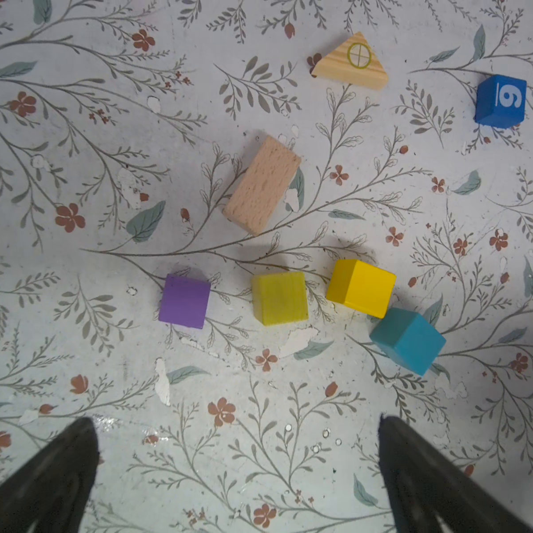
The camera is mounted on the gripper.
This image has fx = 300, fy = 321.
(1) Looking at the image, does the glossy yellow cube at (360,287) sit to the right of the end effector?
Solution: yes
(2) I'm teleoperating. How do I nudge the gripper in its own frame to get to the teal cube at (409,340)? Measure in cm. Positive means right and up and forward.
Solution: 11.6, -4.7, 9.7
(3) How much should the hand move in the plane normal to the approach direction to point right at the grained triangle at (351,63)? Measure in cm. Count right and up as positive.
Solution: 8.3, 11.2
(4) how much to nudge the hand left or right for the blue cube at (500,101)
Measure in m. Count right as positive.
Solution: 0.204
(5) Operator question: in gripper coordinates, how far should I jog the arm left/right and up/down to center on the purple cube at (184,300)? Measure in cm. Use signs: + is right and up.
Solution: -3.5, -2.1
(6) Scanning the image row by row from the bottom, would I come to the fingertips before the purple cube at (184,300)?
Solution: yes
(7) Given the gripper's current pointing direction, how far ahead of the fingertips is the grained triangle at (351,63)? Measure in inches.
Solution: 7.6
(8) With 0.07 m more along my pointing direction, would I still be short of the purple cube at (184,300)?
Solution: yes
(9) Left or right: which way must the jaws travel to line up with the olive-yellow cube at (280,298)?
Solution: right
